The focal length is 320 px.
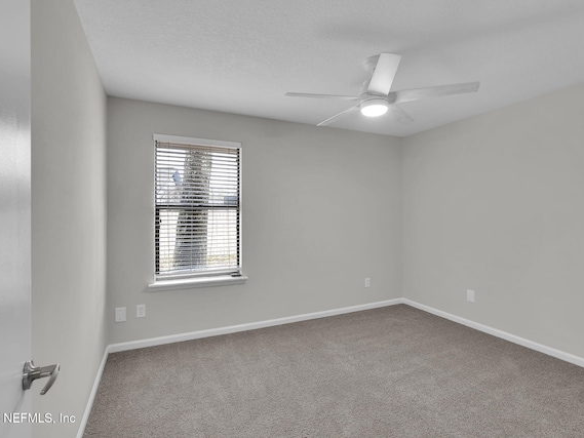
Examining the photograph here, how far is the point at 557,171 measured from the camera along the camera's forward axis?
287 cm

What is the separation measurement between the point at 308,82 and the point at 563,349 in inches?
129

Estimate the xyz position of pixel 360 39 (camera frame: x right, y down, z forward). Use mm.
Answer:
(438, -1144, 2016)

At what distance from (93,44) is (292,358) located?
2843mm

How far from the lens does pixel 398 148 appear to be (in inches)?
180

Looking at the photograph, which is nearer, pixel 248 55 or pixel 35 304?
pixel 35 304

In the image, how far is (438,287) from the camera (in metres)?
4.05

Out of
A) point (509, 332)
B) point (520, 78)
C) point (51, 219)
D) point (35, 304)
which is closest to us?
point (35, 304)

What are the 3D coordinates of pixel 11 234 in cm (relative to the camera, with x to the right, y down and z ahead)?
(-60, 3, 67)

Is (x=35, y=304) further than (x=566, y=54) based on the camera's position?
No

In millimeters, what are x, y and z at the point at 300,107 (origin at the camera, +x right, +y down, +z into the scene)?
(85, -1155, 3264)

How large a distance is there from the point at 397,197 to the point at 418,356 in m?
2.31

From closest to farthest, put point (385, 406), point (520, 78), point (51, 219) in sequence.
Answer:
point (51, 219)
point (385, 406)
point (520, 78)

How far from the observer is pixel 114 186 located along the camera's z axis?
2963 millimetres

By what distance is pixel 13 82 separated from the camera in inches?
27.4

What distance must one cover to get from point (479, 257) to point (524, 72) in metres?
1.93

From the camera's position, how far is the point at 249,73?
97.9 inches

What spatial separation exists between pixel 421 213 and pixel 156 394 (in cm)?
364

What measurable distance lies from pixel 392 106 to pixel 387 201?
228 centimetres

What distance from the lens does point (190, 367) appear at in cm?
269

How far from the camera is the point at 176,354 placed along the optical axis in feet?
9.62

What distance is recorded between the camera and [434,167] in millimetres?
4087

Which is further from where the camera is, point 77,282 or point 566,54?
point 566,54
